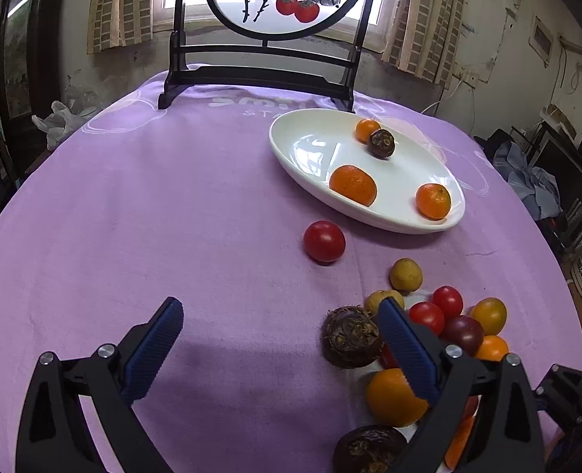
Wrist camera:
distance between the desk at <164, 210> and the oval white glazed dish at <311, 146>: 19.6 centimetres.
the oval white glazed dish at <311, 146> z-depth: 29.8 centimetres.
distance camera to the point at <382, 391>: 10.8 centimetres.
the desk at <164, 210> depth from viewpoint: 19.2 centimetres.
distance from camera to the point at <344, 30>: 74.1 centimetres.
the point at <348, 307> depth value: 15.1 centimetres.
